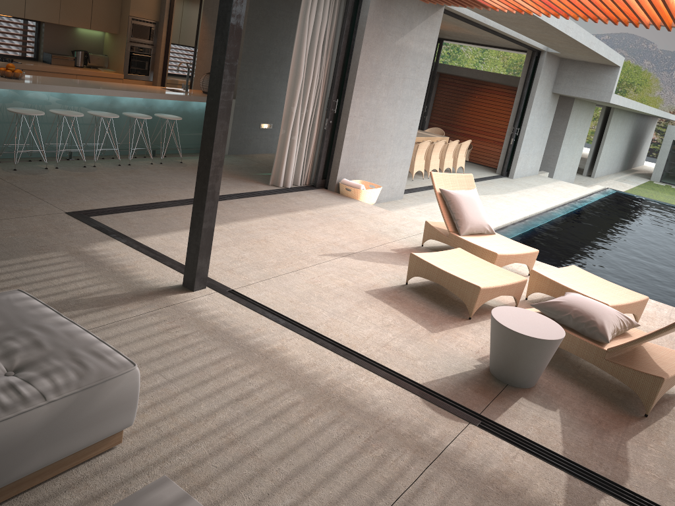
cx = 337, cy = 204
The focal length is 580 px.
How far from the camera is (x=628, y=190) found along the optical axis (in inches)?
898

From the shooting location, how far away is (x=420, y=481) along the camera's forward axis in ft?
8.76

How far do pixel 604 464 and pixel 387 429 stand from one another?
1193mm

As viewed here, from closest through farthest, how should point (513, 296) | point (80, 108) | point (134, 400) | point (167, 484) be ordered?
point (167, 484) < point (134, 400) < point (513, 296) < point (80, 108)

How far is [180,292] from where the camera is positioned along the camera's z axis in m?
4.13

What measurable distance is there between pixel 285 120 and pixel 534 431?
17.5ft

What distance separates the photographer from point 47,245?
451 centimetres

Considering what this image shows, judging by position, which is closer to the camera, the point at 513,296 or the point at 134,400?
the point at 134,400

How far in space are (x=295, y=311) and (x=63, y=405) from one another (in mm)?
2173

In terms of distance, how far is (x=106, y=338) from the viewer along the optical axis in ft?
11.0

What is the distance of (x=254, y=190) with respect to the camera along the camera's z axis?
7465mm

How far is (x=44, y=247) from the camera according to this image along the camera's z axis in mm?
4461

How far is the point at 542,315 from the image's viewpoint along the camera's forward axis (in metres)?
3.97

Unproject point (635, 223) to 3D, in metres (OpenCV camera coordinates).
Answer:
(6.23, 0.40, 12.19)

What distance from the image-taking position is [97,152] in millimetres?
7680

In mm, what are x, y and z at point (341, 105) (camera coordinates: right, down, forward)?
(60, -1372, 8119)

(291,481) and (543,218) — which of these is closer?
(291,481)

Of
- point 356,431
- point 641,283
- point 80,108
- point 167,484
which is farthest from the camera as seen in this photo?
point 641,283

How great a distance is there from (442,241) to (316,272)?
174cm

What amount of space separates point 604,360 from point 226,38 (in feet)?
10.7

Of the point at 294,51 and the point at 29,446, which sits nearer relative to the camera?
the point at 29,446

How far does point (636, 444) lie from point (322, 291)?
2375mm

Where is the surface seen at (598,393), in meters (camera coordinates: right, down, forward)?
(1.74, 1.26, 3.88)
